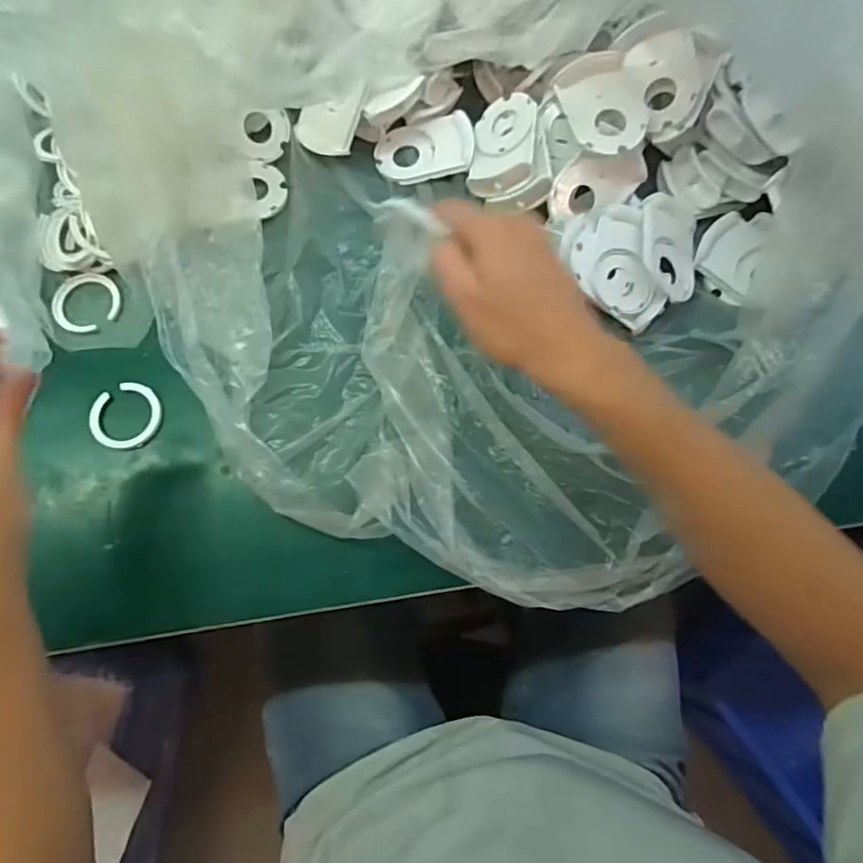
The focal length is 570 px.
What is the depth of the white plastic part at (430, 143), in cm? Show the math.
Edges: (375, 166), (474, 137)
Actual span ~ 8.9 cm
Span in the image = sqrt((474 - 375)**2 + (166 - 137)**2) = 103 px
Depth = focal length * actual span / span in the image = 570 * 8.9 / 103 = 49.3 cm
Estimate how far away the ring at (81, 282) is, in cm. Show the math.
Edges: (50, 304), (122, 304)
Actual span ~ 5.7 cm
Span in the image = 122 - 50 = 72 px
Depth = focal length * actual span / span in the image = 570 * 5.7 / 72 = 45.1 cm
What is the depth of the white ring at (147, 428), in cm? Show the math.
Edges: (87, 417), (163, 417)
Actual span ~ 5.7 cm
Span in the image = 163 - 87 = 76 px
Depth = focal length * actual span / span in the image = 570 * 5.7 / 76 = 42.8 cm
